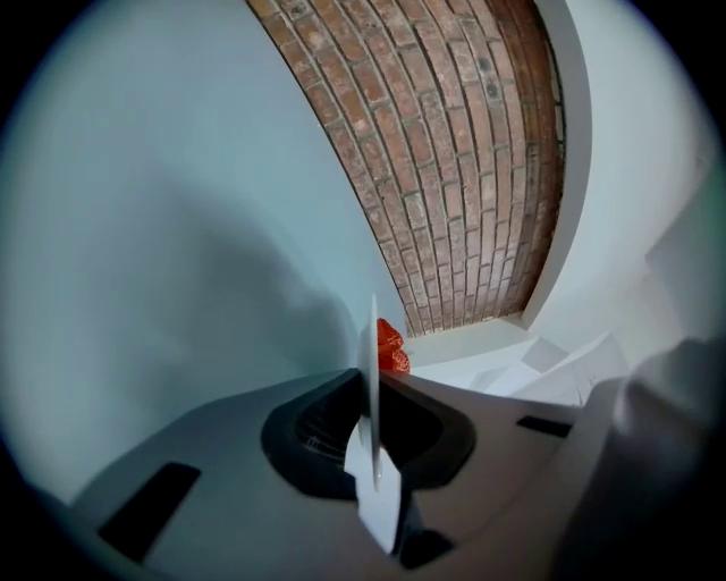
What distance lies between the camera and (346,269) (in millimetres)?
261

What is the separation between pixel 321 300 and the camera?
178 millimetres

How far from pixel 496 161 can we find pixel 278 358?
2.052 ft

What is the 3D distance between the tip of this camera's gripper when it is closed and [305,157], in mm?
287

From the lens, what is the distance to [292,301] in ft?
0.447

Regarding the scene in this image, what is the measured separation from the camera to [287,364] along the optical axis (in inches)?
4.44

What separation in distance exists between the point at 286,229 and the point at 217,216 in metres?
0.068

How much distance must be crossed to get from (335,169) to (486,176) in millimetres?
414

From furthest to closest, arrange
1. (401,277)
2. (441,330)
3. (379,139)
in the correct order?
(441,330)
(401,277)
(379,139)

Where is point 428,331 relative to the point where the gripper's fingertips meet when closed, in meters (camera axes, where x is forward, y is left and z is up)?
(0.862, -0.382, -0.213)

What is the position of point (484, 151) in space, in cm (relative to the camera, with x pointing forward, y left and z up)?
(32.4, -32.3, 36.1)

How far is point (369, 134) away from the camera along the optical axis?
12.99 inches

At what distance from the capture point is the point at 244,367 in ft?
0.270

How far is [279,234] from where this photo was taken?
139 mm

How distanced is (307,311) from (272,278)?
0.148 feet

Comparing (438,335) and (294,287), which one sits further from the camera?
(438,335)

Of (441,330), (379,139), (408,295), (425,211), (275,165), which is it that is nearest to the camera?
(275,165)

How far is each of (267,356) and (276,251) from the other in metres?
0.082

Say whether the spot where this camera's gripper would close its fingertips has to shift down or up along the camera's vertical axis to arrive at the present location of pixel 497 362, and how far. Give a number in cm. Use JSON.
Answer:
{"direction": "down", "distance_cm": 43.2}

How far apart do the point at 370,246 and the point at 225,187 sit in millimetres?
380

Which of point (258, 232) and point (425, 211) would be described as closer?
point (258, 232)

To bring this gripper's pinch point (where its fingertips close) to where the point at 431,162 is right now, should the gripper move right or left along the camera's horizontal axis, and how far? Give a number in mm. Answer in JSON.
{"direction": "right", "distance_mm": 170}

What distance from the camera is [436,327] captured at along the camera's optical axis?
93.6 cm

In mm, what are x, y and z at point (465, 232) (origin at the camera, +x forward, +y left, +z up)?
(505, -341, 184)

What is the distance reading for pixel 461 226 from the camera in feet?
1.614

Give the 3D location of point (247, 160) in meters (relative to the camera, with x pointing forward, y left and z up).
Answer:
(0.112, 0.100, 0.111)

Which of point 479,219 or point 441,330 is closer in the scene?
point 479,219
